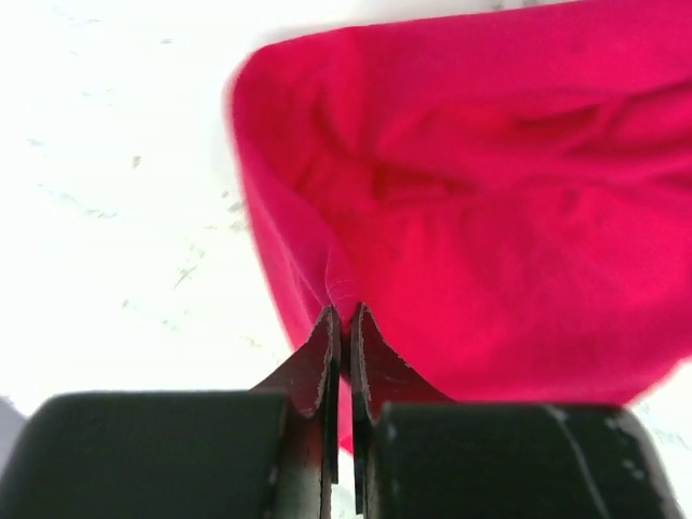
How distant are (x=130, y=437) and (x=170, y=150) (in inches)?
10.70

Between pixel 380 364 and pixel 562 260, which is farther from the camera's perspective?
pixel 562 260

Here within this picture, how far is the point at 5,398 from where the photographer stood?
1.306 feet

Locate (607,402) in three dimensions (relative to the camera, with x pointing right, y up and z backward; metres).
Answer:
(0.160, -0.089, -0.263)

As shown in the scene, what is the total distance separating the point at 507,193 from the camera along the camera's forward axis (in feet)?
0.774

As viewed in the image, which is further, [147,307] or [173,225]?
[147,307]

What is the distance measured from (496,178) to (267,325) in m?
0.185

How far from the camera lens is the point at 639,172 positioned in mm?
217

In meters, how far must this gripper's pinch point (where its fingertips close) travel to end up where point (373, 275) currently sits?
0.113

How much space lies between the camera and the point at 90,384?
36.9 cm

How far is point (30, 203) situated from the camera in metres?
0.306

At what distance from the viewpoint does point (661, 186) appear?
0.221 metres

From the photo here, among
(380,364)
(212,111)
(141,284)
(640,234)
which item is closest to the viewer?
(380,364)

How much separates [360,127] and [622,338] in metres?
0.199

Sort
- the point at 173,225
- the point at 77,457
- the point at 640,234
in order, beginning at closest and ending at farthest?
1. the point at 77,457
2. the point at 640,234
3. the point at 173,225

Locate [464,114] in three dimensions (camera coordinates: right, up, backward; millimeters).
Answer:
(58, 76, -218)

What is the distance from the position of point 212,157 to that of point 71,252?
0.145m

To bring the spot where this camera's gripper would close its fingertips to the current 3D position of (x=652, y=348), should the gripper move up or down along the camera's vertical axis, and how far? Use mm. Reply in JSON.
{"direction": "down", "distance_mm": 33}

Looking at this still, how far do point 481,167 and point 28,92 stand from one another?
0.290 meters

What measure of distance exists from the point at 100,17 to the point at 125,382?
0.275 m

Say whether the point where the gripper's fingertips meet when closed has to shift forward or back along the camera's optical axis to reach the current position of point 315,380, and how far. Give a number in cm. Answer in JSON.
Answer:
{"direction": "back", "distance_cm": 6.6}

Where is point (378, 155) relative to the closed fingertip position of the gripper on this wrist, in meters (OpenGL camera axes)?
(0.016, 0.077, -0.084)

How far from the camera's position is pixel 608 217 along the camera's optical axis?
23.3cm

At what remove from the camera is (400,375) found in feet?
0.282

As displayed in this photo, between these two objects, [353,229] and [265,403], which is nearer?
[265,403]

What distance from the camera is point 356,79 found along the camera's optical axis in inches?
8.74

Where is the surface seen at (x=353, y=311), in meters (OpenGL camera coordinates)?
(0.000, -0.016, -0.137)
